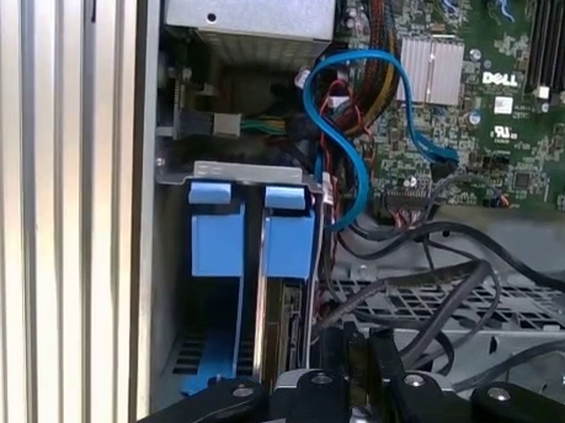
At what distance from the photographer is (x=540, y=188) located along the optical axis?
0.355 meters

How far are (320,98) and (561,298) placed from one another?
218 mm

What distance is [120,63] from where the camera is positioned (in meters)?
0.331

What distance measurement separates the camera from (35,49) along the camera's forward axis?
1.069 ft

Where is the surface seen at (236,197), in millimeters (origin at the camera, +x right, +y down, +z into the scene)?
(-19, -6, 206)

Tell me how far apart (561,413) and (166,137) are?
169 millimetres

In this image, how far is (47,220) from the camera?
0.345 m

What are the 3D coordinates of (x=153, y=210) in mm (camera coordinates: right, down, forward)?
(-50, 0, 192)

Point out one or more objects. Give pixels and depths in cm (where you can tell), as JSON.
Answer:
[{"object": "disk", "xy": [287, 244], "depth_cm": 20.6}, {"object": "blue data cable", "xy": [361, 177]}]

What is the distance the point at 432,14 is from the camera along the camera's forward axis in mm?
322

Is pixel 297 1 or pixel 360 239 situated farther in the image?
pixel 360 239

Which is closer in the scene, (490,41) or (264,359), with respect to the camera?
(264,359)

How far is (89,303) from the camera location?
0.357 meters

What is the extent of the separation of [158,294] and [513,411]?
158 millimetres

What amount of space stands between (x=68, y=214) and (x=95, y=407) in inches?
5.73

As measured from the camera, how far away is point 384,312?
0.302 metres

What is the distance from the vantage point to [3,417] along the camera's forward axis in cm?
36.6

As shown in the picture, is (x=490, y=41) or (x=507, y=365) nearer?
(x=507, y=365)
